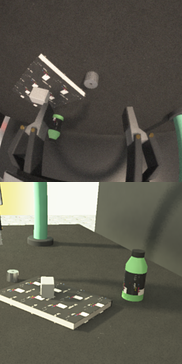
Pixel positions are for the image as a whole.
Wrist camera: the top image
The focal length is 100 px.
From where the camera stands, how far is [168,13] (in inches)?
3.56

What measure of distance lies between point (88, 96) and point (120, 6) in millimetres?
223

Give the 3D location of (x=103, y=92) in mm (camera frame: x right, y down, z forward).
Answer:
(32, 3, 257)

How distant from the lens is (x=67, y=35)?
5.92 inches

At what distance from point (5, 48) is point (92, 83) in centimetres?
22.6

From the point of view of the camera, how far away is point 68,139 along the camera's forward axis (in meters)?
0.662

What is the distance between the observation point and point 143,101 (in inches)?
10.63

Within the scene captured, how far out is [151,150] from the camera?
7.6 cm

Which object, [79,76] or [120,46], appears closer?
[120,46]

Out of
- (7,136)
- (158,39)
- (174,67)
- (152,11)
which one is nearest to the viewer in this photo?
(152,11)

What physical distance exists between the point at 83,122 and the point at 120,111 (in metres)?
0.196

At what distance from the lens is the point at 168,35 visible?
0.119 metres

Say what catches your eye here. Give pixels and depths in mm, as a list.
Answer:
- gear (91,79): 194 mm
- block (39,95): 236 mm
- bottle (55,127): 380 mm
- book (49,81): 225 mm

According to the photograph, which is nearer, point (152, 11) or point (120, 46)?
point (152, 11)

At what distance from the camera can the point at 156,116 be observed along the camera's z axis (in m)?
0.337

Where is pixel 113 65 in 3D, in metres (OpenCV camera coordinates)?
(0.043, -0.048, 0.188)

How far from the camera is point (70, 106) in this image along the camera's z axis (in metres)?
0.335

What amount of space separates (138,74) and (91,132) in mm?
455
